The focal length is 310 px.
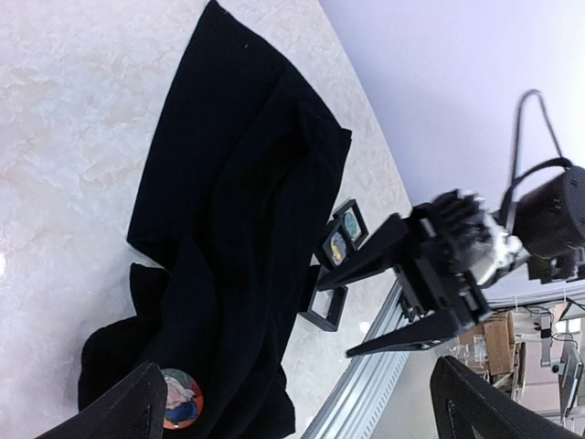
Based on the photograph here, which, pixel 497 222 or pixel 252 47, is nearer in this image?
pixel 497 222

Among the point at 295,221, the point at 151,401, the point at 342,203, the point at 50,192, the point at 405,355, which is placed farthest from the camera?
the point at 405,355

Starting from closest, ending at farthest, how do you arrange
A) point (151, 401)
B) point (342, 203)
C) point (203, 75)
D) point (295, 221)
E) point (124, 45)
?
point (151, 401)
point (124, 45)
point (203, 75)
point (295, 221)
point (342, 203)

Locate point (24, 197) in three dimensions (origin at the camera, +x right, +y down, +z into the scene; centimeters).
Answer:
(-21.0, -1.6, 19.1)

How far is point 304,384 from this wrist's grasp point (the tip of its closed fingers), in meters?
0.327

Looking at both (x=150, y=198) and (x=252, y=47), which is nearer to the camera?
(x=150, y=198)

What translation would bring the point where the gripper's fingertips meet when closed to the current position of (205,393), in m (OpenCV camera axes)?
(-0.062, 0.073, 0.106)

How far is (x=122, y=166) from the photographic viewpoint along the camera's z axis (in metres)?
0.263

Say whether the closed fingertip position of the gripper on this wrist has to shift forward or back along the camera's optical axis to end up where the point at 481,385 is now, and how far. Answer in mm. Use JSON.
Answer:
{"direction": "back", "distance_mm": 22}

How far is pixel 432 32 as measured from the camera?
0.608 meters

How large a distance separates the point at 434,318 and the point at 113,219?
0.866 ft

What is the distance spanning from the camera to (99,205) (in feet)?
0.789

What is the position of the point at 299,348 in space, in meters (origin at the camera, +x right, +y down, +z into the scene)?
(0.010, 0.166, 0.381)

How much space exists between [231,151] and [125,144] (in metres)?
0.125

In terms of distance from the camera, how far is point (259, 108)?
40.4 cm

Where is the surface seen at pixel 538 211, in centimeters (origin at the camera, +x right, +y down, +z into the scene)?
(18.8, -0.4, 19.3)

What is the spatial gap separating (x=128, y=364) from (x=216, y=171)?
0.212 m

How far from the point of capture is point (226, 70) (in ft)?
1.240

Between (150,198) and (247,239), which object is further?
(247,239)

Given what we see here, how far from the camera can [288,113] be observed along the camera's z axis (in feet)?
1.445

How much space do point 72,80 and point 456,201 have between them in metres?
0.355

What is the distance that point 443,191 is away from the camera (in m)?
0.754

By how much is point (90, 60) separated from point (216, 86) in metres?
0.156

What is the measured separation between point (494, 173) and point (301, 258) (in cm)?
56.3

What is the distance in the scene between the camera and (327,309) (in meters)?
0.431

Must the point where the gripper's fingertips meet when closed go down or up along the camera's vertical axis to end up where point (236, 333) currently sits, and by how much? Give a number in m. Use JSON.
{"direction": "down", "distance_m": 0.039}

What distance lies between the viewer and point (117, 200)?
25.4cm
